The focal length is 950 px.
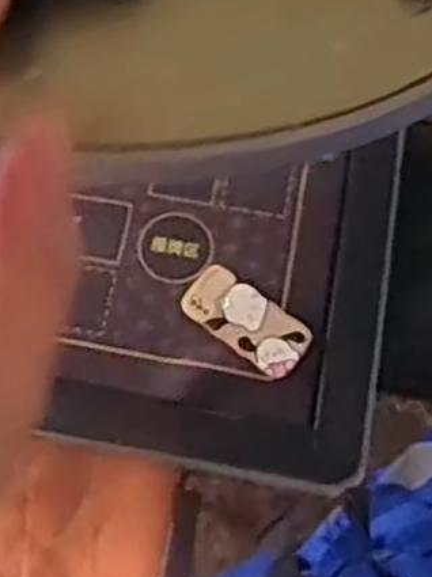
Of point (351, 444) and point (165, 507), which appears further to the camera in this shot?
point (165, 507)

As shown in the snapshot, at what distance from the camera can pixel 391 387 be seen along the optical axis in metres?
1.692

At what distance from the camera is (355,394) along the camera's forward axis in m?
1.257

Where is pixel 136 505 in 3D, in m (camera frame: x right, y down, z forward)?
(-0.115, 0.311, 1.385)

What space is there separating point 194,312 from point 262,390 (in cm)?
13.4

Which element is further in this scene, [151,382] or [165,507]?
[165,507]

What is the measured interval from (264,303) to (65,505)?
43.5 cm

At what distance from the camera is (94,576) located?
136.9 centimetres

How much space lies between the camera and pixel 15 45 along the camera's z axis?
0.197m

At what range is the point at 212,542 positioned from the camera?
1905mm

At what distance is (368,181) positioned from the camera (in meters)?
1.295

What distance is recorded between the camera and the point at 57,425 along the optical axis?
1.207 metres

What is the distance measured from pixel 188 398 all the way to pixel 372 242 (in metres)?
0.331

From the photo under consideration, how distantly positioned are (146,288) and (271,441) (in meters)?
0.258

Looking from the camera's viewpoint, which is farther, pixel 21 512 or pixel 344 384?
pixel 21 512

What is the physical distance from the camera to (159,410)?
122.9cm

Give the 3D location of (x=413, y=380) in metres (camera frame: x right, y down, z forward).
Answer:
(0.335, 0.156, 1.663)

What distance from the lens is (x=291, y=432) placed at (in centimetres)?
122.9

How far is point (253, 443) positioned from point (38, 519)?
15.46 inches

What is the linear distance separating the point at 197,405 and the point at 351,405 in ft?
0.649

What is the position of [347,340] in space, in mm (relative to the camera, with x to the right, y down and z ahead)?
(171, 67, 1266)
